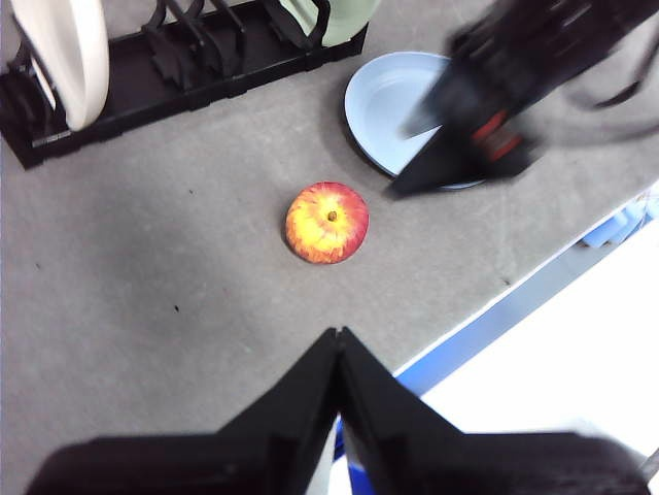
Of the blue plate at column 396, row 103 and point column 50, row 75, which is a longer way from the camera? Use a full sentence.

In terms of distance to the camera, between the blue plate at column 396, row 103 and point column 50, row 75 the larger belongs to the blue plate at column 396, row 103.

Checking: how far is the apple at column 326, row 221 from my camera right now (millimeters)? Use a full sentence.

From the lens, the apple at column 326, row 221 is about 435 millimeters away.

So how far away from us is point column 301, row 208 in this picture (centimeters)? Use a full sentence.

The range from the camera to point column 301, row 208 is 44 centimeters.

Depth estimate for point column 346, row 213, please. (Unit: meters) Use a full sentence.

Along the camera's viewing axis, point column 346, row 213 is 0.44 meters out.

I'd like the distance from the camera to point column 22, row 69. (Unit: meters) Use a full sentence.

The z-distance from the camera to point column 22, row 69 is 0.46 meters.

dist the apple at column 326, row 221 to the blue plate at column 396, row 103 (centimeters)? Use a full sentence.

Between the apple at column 326, row 221 and the blue plate at column 396, row 103, the distance is 21 centimeters.

